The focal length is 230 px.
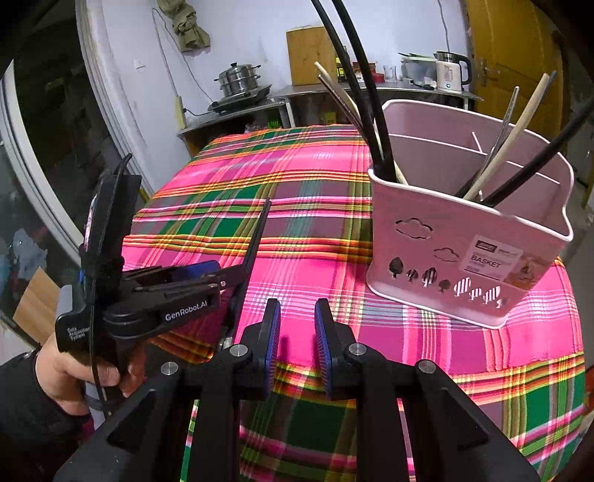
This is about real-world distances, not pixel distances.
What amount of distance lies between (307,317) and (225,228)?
0.174 meters

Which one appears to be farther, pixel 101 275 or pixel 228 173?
pixel 228 173

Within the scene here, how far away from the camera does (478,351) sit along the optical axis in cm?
12.3

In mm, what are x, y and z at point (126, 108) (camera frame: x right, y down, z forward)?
(-921, -768, 809)

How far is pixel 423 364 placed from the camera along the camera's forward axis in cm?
6.6

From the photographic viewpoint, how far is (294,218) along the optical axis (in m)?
0.279

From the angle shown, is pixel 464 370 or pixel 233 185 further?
pixel 233 185

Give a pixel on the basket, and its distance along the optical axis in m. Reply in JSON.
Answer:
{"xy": [464, 252], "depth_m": 0.112}

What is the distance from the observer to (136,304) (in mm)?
108

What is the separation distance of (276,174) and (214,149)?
13.47 inches

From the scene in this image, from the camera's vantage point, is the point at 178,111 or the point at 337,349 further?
the point at 178,111

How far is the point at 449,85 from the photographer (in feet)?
2.399

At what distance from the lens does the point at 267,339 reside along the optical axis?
0.289 ft

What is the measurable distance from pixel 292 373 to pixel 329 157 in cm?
33.6

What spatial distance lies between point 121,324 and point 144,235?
0.310m

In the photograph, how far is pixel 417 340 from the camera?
0.148m

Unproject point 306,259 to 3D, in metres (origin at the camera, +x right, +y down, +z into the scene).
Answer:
(0.011, 0.010, 0.229)

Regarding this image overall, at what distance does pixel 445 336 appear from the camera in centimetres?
14.2
